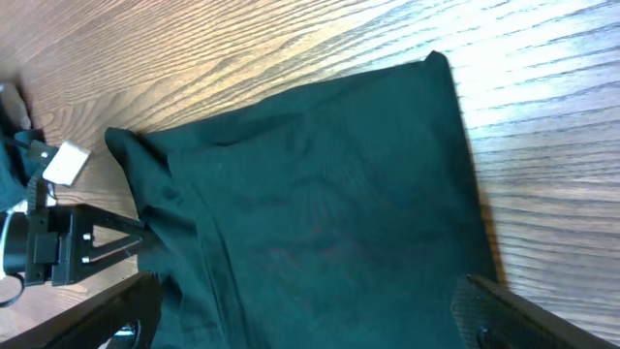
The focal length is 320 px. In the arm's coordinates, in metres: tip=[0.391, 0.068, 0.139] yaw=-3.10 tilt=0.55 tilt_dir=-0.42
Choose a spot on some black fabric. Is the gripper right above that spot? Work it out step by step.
Black fabric: at (306, 194)
Spot straight below the gripper: (405, 190)
Offset right in the picture ≈ -0.076 m
Offset up in the picture ≈ -0.013 m
Picture right, in the arm's axes = (cos(yaw), sin(yaw)) = (cos(-3.10), sin(-3.10)) = (-0.999, -0.042)
Picture up, in the arm's axes = (-sin(yaw), cos(yaw)) = (0.042, -0.999)
Move = offset right · picture right + offset up · picture up = -0.076 · (-0.999, -0.042) + (-0.013) · (0.042, -0.999) = (0.075, 0.016) m
Target = tip + move = (0.391, 0.068) + (0.075, 0.016) = (0.466, 0.084) m
Length of the move = √(0.075² + 0.016²) = 0.077 m
Lined up (within 0.02 m)? 0.077 ≥ 0.02, so no
